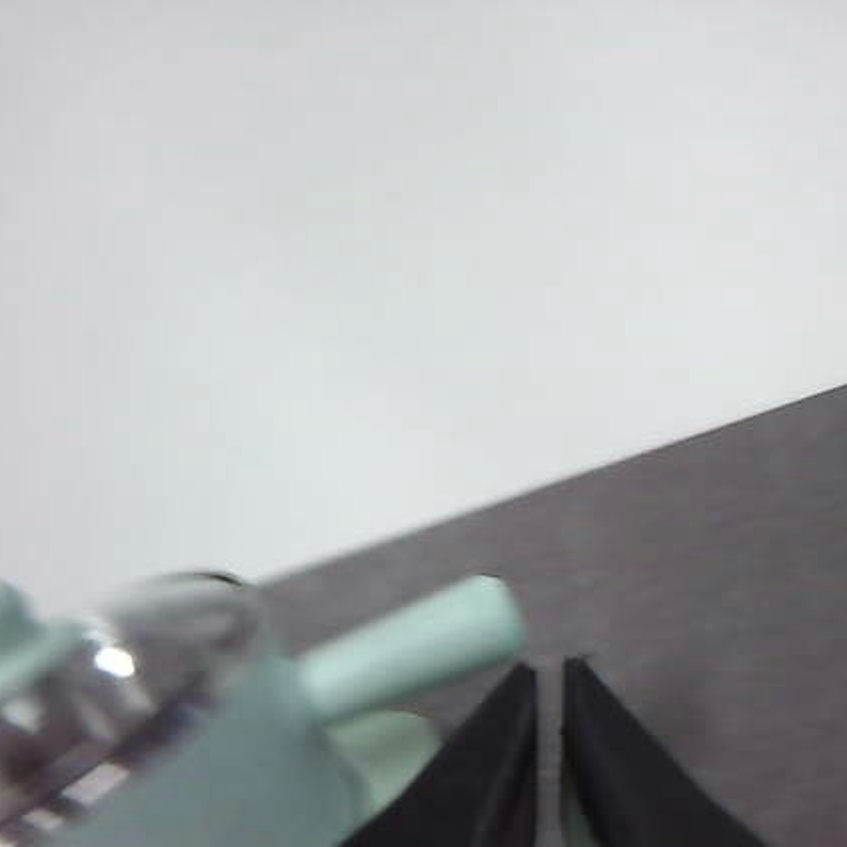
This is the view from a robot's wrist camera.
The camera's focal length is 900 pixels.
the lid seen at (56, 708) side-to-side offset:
16.1 centimeters left
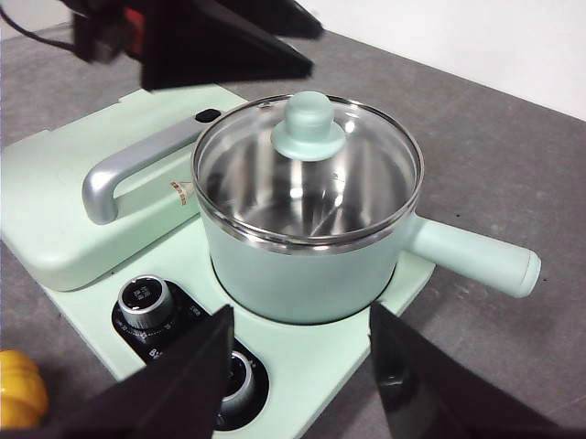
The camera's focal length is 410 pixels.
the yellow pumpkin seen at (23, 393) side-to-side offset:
18.3 centimeters left
